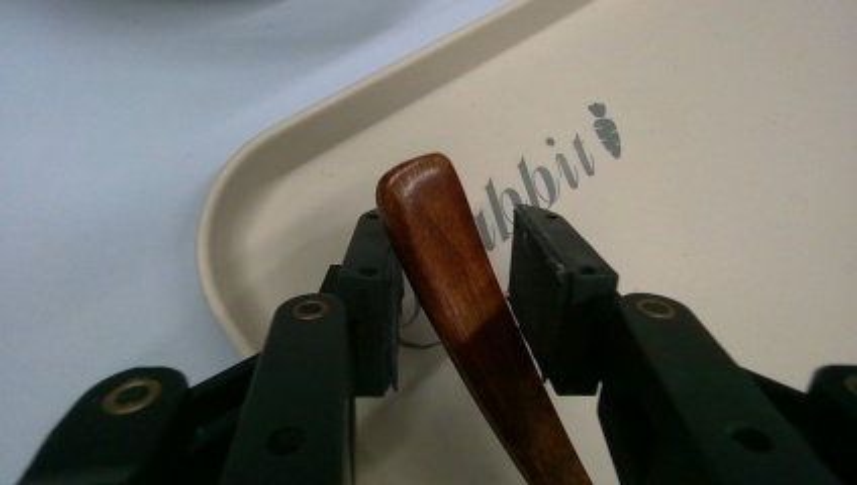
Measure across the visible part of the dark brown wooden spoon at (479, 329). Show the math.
Physical size ≈ 1.4 cm
Edges: (445, 344), (511, 316)
Apparent size = sqrt((511 - 445)^2 + (344 - 316)^2) = 72 px
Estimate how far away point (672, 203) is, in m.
0.14
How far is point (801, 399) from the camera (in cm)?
6.2
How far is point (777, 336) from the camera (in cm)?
13.3
